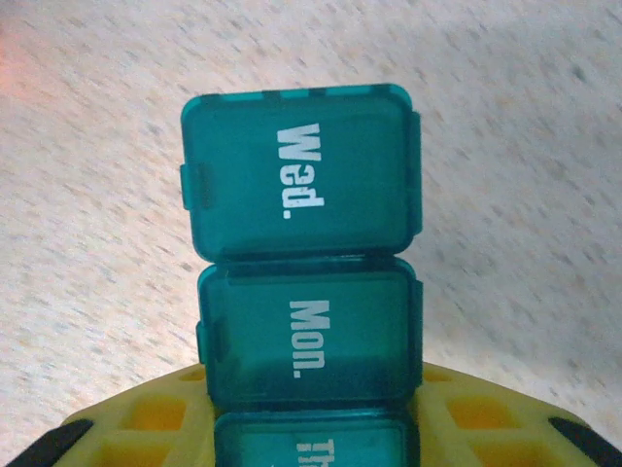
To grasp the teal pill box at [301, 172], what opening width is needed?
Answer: 2.8 centimeters
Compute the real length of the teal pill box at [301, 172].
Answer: 4.1 centimeters
